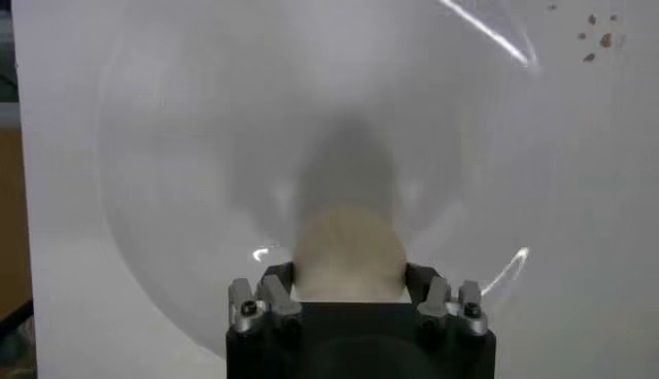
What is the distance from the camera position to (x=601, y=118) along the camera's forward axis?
0.895ft

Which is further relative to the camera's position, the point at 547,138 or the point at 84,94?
the point at 547,138

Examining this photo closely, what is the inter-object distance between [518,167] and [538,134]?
30 millimetres

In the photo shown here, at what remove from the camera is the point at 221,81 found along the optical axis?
0.24 metres

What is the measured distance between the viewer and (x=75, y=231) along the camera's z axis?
0.25 meters

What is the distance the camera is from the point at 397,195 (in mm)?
261

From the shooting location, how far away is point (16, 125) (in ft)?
2.50

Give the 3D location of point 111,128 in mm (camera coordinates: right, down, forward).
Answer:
(-149, -42, 225)

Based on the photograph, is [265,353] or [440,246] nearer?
[265,353]

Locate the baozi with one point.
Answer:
[349,252]

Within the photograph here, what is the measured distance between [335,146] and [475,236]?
0.13 metres

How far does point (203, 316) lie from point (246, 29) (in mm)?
207

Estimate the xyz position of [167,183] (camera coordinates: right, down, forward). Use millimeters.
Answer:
(-119, -5, 240)

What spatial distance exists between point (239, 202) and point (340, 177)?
0.255 feet

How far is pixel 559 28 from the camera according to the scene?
0.27 metres

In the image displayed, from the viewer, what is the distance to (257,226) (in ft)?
0.83

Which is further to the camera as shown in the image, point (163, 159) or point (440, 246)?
point (440, 246)

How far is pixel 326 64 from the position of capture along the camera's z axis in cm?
25.0
